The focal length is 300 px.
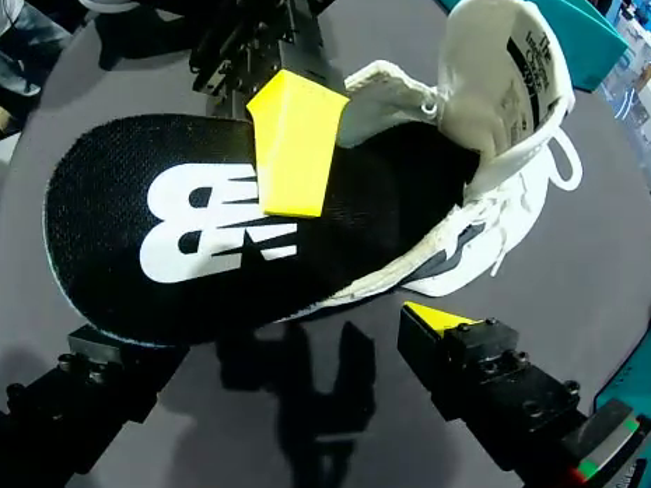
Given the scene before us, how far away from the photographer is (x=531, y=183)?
0.545ft

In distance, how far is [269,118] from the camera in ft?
0.242

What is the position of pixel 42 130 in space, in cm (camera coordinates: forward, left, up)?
(20.2, 31.9, 11.6)

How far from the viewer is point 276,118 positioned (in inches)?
2.83

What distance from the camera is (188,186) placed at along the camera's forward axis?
2.61 inches

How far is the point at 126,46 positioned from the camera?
0.814 feet

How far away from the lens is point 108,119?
0.215m

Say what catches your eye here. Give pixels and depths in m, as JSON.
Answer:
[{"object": "white logo", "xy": [191, 232], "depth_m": 0.065}]

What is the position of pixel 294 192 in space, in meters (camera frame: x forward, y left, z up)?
(0.078, 0.008, 0.014)

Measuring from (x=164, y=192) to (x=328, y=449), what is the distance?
186mm

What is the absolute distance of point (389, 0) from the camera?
32.0cm

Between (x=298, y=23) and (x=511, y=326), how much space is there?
0.244 meters

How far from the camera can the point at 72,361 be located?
0.172 ft

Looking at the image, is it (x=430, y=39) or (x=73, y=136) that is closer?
(x=73, y=136)

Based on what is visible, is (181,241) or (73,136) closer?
(181,241)

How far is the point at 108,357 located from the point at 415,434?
194 mm

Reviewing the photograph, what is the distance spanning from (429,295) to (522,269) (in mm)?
99

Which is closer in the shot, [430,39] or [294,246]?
[294,246]
